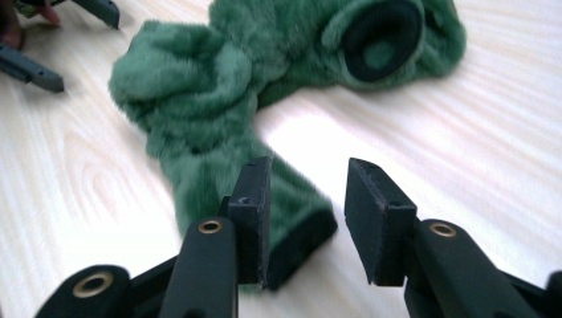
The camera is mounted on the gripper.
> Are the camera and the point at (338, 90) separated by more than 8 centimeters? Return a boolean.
True
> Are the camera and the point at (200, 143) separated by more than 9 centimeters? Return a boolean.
True
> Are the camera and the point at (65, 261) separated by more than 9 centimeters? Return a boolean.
True
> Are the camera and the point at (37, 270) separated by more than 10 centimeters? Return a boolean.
True
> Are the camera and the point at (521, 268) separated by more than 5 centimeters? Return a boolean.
True
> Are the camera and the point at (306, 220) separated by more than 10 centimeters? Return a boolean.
True
